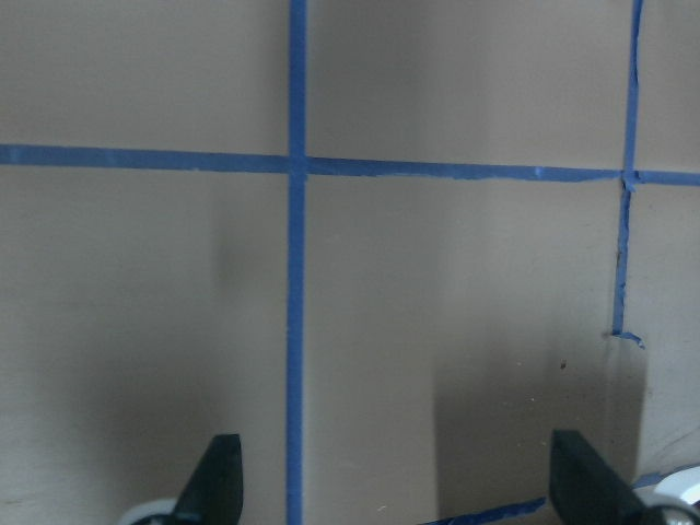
What is the true 3D distance from pixel <270, 184> to pixel <128, 407>? Answer: Roughly 13.8 cm.
What's the z-distance of pixel <308, 461> from the camera? Answer: It's about 29.6 cm away.
Distance from camera: which is greater, pixel <632, 276> or pixel <79, 446>? Answer: Pixel <632, 276> is more distant.
Judging from the image, how far is pixel <45, 102> from pixel <79, 446>? Answer: That's roughly 17.0 cm.
What's the range from the camera to pixel <270, 184>? Answer: It's 27.5 cm away.
Guess how far pixel <45, 102> is from the lens. Answer: 23.8 cm.
Estimate depth: pixel <468, 476>. Answer: I'd say 33.6 cm.
Report the depth value at pixel <128, 407>. Answer: The depth is 26.2 cm.
